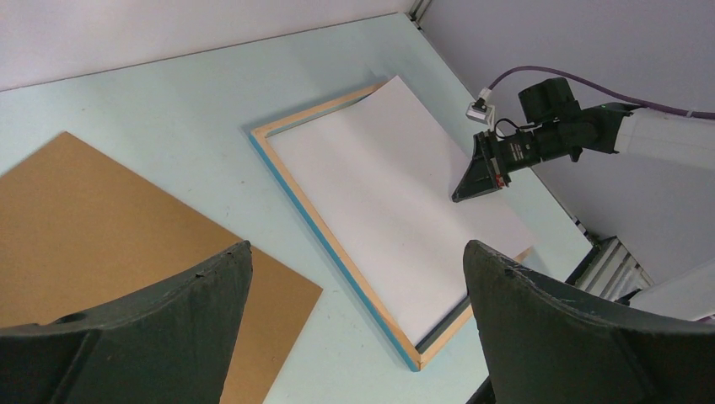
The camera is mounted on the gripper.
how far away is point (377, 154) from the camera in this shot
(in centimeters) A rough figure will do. 67 cm
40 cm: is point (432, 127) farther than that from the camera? yes
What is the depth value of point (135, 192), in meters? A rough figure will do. 0.48 m
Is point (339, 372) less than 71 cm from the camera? yes
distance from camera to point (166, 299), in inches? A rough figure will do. 3 in
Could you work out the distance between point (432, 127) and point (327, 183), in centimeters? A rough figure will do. 26 cm
